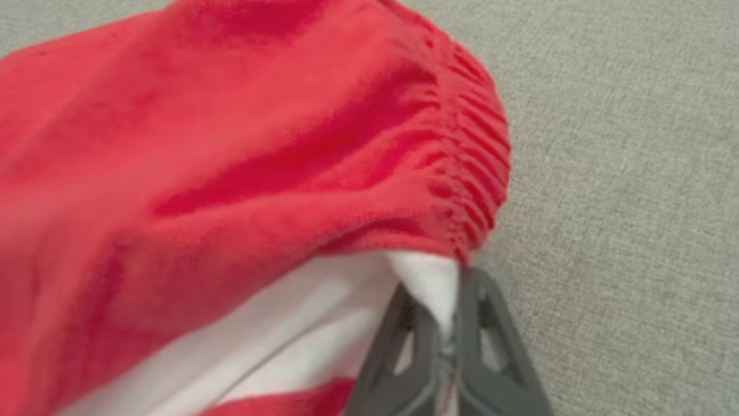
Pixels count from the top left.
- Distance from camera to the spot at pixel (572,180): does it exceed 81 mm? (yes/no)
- Yes
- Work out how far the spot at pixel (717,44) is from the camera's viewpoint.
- Roughly 244 mm from the viewpoint.
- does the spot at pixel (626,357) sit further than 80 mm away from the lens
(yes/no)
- Yes
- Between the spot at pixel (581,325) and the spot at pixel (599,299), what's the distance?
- 10 mm
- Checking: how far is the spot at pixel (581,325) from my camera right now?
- Close to 161 mm.
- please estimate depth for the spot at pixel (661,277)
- Roughly 168 mm.
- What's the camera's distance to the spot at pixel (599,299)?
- Looks like 166 mm.
